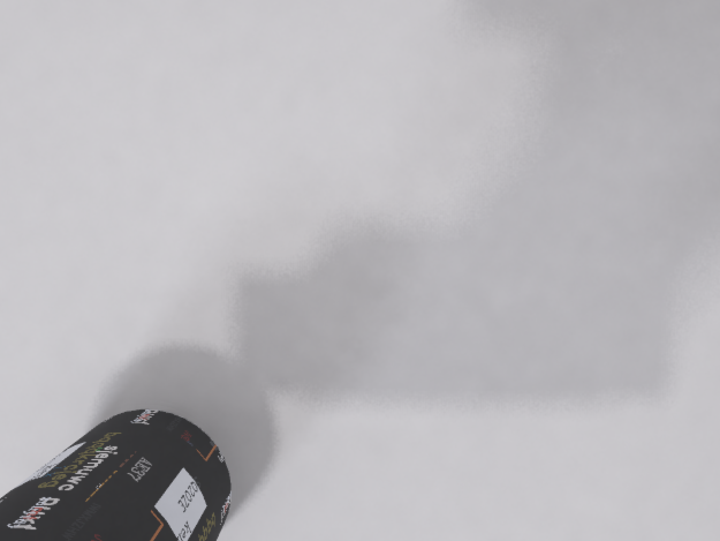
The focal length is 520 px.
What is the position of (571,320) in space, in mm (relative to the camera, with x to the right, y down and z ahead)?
(94, 22, 233)

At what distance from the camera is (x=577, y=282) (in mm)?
232

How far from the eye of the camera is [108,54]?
22.5 centimetres

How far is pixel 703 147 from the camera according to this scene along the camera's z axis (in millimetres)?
226

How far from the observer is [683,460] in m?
0.239

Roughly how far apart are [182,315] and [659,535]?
24.0 centimetres

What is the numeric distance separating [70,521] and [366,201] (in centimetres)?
15.5

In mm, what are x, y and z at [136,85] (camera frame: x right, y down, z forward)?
(-96, -79, 226)

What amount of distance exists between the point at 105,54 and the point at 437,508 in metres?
0.248

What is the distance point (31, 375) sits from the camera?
23.8 cm

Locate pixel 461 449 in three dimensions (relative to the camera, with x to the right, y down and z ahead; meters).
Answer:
(0.046, 0.081, 0.239)

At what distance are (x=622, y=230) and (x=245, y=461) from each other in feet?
0.649

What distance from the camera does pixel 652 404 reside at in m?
0.236

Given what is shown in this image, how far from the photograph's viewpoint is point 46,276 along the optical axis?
9.20 inches

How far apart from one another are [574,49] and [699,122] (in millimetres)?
63

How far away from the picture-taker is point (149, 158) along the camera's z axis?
0.229 m

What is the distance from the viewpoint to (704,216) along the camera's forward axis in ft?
0.751

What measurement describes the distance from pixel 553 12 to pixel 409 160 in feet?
0.285
